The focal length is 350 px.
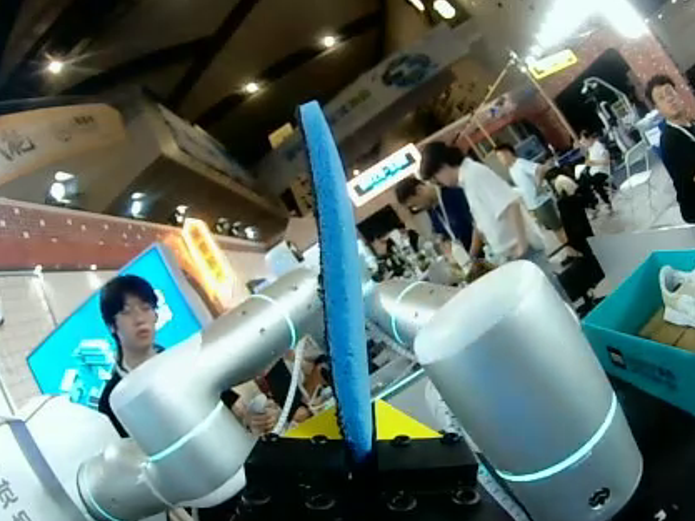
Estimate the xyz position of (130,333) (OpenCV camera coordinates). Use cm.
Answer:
(-64.8, 21.1, 88.6)

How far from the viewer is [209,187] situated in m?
5.13

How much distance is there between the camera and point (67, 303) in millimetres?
2326

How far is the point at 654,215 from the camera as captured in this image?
2.54 m

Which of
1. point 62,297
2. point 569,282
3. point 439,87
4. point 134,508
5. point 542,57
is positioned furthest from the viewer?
point 439,87

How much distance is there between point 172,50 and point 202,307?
4.16 meters

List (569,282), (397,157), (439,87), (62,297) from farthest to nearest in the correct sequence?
(397,157) → (439,87) → (62,297) → (569,282)

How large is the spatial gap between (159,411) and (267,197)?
6804mm

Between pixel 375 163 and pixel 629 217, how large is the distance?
4951mm

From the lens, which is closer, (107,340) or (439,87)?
(107,340)

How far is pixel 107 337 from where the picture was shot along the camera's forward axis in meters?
1.27

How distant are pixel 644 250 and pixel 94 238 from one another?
4468mm

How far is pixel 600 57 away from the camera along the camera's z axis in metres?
3.87

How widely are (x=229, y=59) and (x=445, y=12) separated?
3945mm

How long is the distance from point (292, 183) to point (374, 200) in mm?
1706

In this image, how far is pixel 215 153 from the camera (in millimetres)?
5539

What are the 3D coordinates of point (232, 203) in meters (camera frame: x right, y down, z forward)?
(-2.017, -0.999, 5.876)

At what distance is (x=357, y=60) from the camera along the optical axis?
6.37m

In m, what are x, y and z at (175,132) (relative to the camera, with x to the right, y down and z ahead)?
(-2.531, -1.896, 4.479)

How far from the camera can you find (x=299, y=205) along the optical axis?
7189 mm

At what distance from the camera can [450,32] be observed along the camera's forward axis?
534.6cm

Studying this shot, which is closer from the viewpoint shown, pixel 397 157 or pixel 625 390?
pixel 625 390

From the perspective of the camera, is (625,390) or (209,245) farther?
(209,245)
